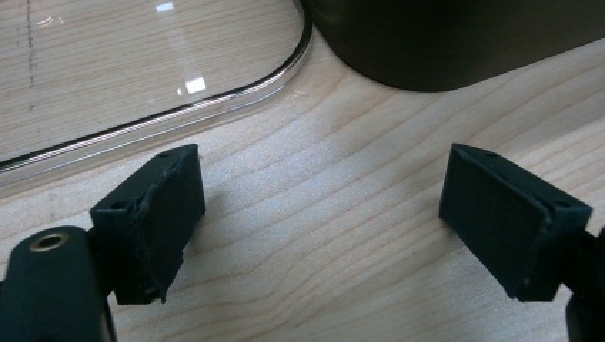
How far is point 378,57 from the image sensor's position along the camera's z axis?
115 millimetres

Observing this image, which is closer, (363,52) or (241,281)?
(241,281)

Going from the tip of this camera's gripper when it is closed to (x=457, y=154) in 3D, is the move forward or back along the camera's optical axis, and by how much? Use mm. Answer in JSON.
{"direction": "back", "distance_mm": 27}

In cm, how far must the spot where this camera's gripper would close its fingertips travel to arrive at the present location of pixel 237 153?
3.5

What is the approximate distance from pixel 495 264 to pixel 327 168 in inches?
2.27

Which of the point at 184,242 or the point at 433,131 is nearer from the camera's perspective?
the point at 184,242

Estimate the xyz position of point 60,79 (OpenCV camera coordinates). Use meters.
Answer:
(-0.098, -0.037, 0.124)

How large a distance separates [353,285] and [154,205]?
0.062 metres

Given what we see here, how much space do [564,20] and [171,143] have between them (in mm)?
146

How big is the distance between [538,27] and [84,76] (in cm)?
17.1

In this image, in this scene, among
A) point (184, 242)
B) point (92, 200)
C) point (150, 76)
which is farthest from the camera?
point (150, 76)

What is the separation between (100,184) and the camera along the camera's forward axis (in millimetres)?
107

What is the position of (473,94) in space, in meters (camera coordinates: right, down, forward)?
(0.069, -0.031, 0.126)

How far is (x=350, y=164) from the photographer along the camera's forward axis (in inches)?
4.42

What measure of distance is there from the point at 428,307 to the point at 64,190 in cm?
12.5

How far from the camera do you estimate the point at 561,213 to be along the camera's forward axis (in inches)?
2.41

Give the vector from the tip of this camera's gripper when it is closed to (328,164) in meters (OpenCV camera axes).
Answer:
(0.000, -0.004, 0.000)

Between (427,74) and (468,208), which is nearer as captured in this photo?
(468,208)

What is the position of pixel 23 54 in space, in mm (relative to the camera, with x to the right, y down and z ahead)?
(-116, -49, 128)

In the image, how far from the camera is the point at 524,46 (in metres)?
0.113

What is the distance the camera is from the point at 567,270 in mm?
64

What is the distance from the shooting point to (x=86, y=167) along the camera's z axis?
109 millimetres

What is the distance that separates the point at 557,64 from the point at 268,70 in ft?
0.408

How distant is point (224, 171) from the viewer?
110 mm

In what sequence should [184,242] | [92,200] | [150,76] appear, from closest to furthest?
[184,242] → [92,200] → [150,76]

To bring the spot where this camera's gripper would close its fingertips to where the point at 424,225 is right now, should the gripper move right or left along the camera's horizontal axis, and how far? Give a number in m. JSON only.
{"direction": "right", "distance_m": 0.031}

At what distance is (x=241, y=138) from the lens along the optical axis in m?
0.115
